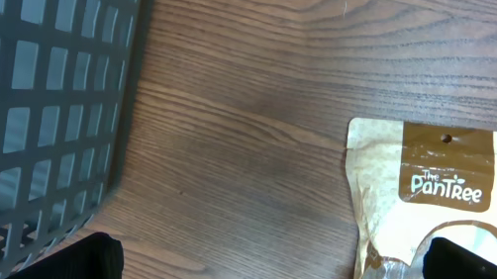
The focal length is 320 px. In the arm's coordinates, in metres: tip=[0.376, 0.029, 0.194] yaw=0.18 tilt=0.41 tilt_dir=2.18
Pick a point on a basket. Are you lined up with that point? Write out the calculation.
Basket: pixel (42, 78)
Spot straight below the gripper: (308, 158)
Gap right in the image ≈ -0.146 m
Gap up in the image ≈ 0.059 m
Image right, in the arm's axes = (cos(yaw), sin(yaw)) = (cos(0.18), sin(0.18)) = (0.984, 0.179)
Image up, in the arm's axes = (-sin(yaw), cos(yaw)) = (-0.179, 0.984)
Move = gap right · image right + gap up · image up = -0.146 · (0.984, 0.179) + 0.059 · (-0.179, 0.984) = (-0.154, 0.032) m
Goal = tip + move = (0.376, 0.029) + (-0.154, 0.032) = (0.222, 0.061) m
Length of the move = √((-0.154)² + 0.032²) = 0.157 m
Lined up (within 0.02 m)? 0.157 ≥ 0.02, so no
